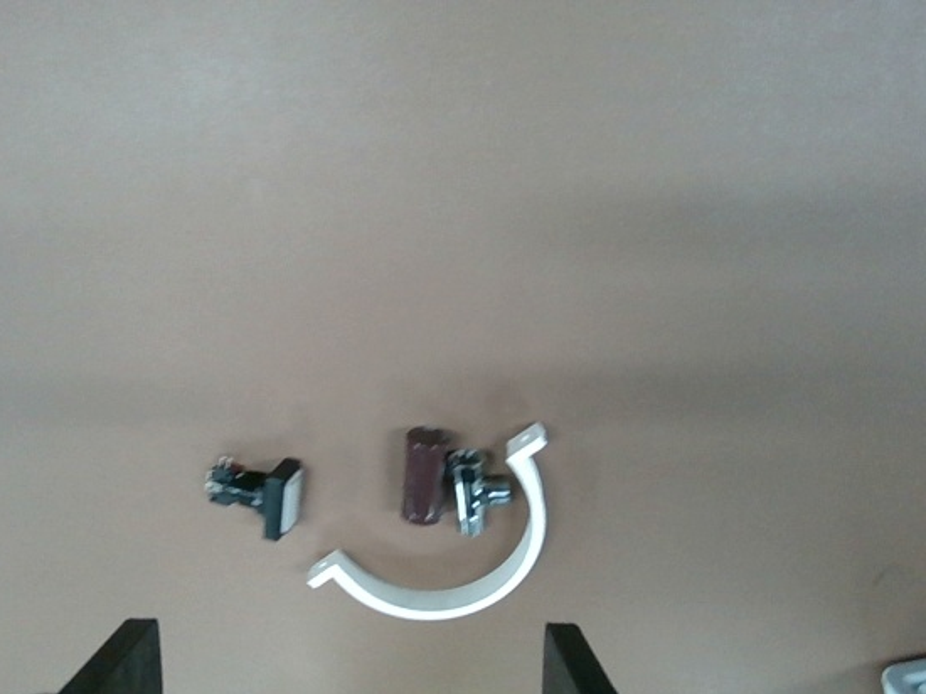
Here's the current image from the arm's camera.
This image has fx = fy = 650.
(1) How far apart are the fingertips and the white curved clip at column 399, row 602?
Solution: Around 0.324 metres
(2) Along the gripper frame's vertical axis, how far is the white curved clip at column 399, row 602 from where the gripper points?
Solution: Down by 0.105 metres
